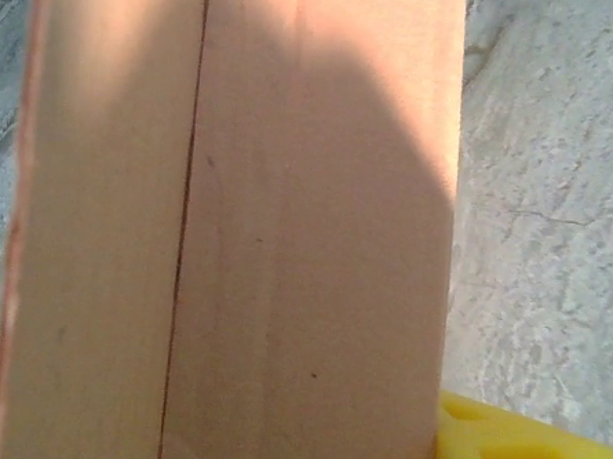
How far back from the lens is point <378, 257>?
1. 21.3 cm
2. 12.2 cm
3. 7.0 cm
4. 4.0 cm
3

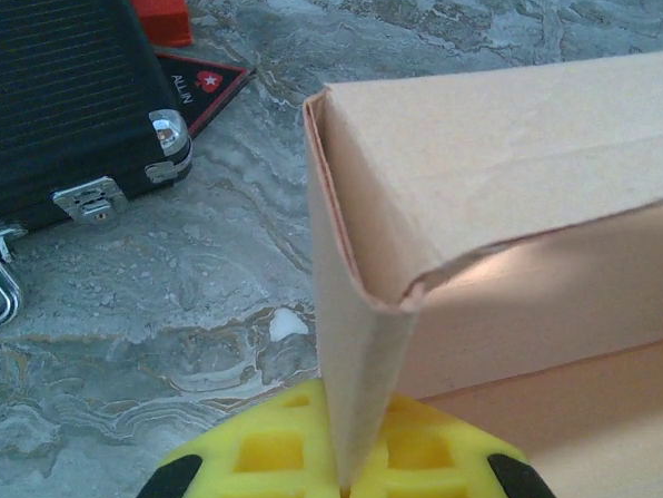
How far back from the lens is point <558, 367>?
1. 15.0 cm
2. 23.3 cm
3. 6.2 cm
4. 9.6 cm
1

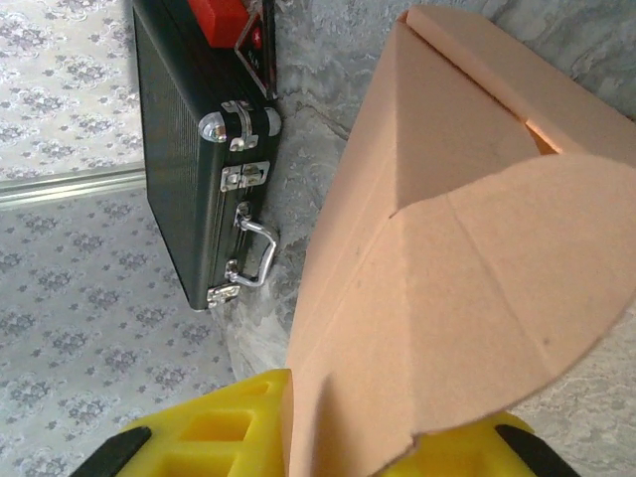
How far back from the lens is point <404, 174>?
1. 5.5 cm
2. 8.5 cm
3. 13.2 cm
2

